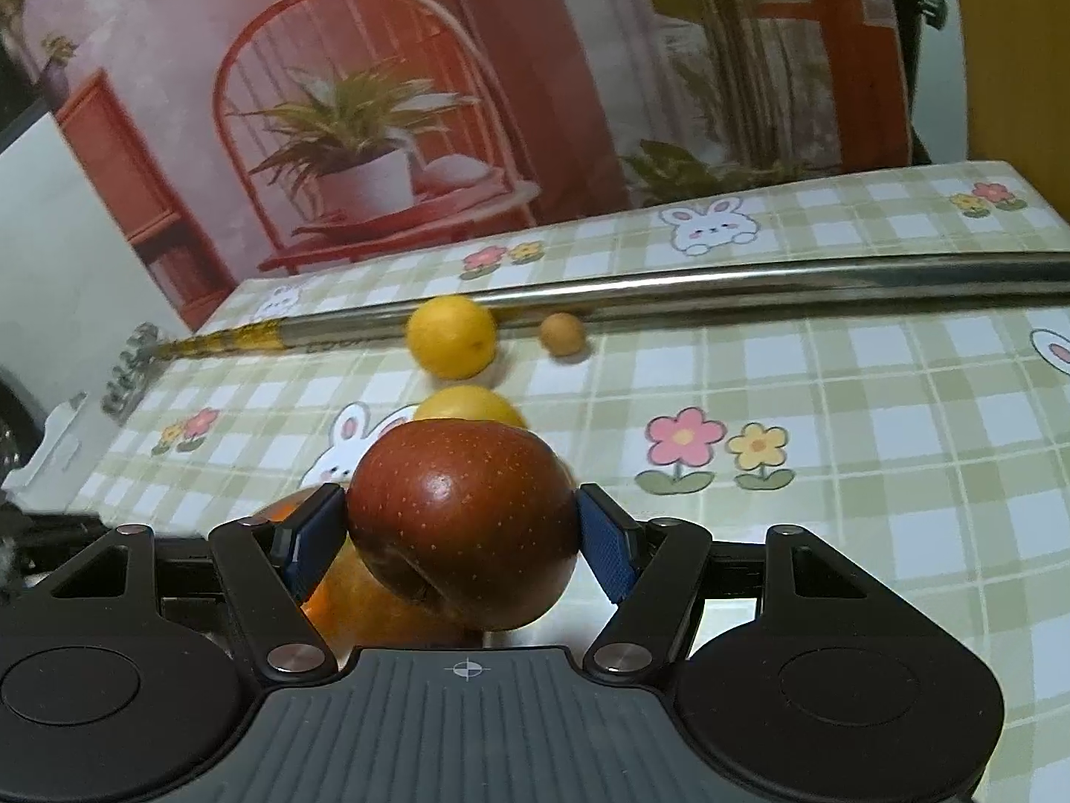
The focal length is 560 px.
how far away is the red apple from the camera in this shot
(A) 11 centimeters
(B) 36 centimeters
(C) 20 centimeters
A
Width across the red apple, please.
(A) 3 centimeters
(B) 5 centimeters
B
Which has the lower depth value, the checked tablecloth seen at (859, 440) or the long metal pole?
(A) the long metal pole
(B) the checked tablecloth
B
Measure the width of the small brown ball-like fruit from the image.
(A) 1 centimeter
(B) 3 centimeters
B
